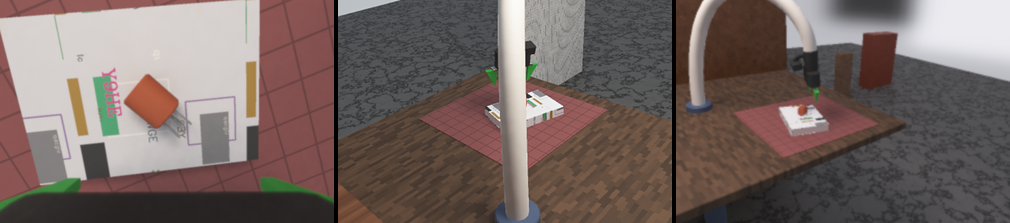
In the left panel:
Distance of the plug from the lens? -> 5 inches
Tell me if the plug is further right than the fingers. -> no
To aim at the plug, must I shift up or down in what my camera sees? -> up
